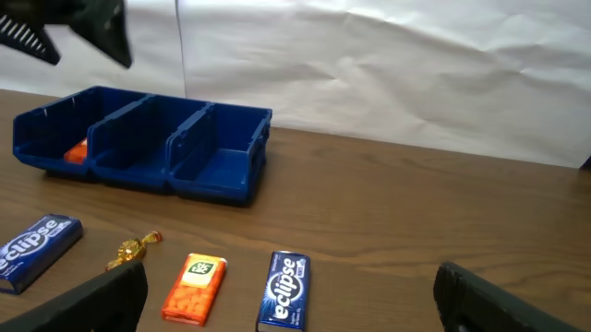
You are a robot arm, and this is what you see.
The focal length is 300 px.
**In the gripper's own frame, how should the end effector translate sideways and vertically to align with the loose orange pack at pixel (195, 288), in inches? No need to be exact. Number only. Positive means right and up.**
[-3, -6]

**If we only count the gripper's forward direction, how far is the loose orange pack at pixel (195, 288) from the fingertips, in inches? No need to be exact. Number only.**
4

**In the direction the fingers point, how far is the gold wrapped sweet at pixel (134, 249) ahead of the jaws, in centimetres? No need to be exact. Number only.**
15

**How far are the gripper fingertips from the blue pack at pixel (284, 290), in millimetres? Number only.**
174

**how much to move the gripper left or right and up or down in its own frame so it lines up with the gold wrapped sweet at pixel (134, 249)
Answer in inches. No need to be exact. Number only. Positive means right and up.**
[-6, -5]

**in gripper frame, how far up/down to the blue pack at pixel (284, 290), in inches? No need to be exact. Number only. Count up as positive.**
-6

